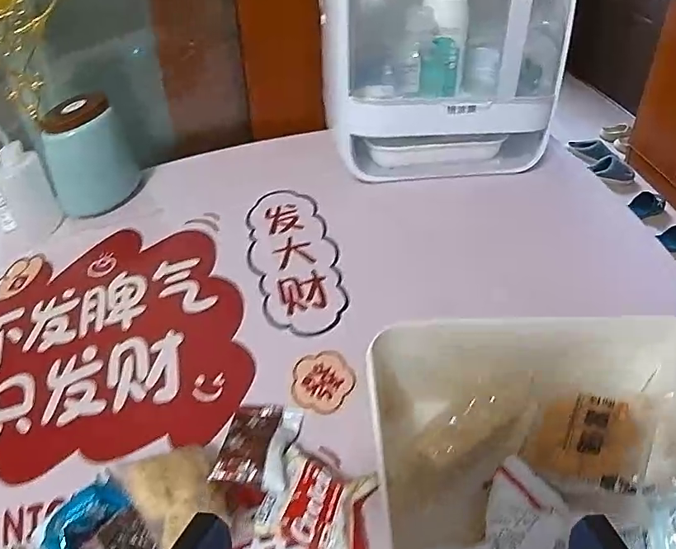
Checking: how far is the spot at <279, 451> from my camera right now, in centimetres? It's about 32.4cm away.
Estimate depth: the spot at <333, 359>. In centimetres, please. Maybe 40.4cm.
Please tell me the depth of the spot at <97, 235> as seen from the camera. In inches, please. About 21.8in.
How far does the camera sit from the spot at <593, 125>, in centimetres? Approximately 230.2cm.
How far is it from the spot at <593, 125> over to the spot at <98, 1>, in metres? ~2.408m
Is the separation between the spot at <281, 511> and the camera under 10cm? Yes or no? no
